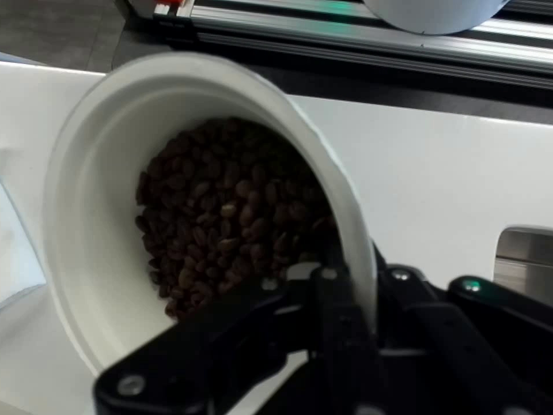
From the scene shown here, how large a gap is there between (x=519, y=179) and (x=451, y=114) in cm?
7.1

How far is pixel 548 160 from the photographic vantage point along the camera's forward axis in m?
0.331

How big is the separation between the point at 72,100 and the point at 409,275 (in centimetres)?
35.9

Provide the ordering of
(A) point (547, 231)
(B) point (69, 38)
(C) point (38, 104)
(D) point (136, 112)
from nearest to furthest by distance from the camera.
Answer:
(D) point (136, 112)
(A) point (547, 231)
(C) point (38, 104)
(B) point (69, 38)

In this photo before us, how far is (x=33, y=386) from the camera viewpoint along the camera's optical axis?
12.82 inches

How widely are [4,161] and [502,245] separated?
0.425m

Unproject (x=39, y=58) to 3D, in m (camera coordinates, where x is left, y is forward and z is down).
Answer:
(0.847, 1.486, -0.533)

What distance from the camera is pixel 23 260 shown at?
0.343 meters

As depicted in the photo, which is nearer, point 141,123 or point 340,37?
point 141,123

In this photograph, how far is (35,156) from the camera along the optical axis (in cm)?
37.2

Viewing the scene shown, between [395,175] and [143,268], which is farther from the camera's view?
[395,175]

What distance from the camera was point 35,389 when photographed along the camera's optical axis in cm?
32.5

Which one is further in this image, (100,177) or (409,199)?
(409,199)

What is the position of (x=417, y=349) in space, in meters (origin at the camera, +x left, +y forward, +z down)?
(-0.032, 0.098, 0.033)

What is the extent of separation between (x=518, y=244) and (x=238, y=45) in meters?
0.298

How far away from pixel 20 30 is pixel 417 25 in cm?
164.8

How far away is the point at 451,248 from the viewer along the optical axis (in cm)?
32.3

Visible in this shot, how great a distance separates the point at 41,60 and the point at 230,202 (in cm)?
161.8

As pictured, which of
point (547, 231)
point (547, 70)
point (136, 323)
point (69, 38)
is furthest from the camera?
point (69, 38)

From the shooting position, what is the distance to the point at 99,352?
18.7cm

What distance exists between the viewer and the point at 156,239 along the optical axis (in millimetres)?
211

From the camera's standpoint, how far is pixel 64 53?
147.9 centimetres

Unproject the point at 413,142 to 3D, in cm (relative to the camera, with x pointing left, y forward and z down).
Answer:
(-11.0, 34.4, -5.3)
